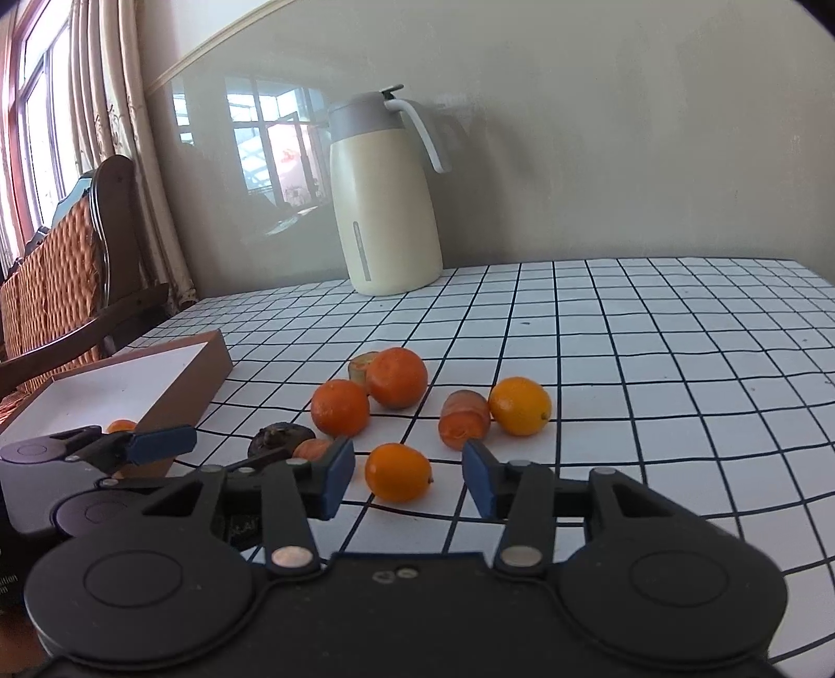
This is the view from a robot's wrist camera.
Operator: Between the largest orange at pixel [395, 375] and the cream thermos jug, which is nearer the lens?
(A) the cream thermos jug
(B) the largest orange
Robot: (B) the largest orange
Operator: In this image, is the largest orange at pixel [395, 375] narrower than 2 cm?
(A) No
(B) Yes
Robot: (A) No
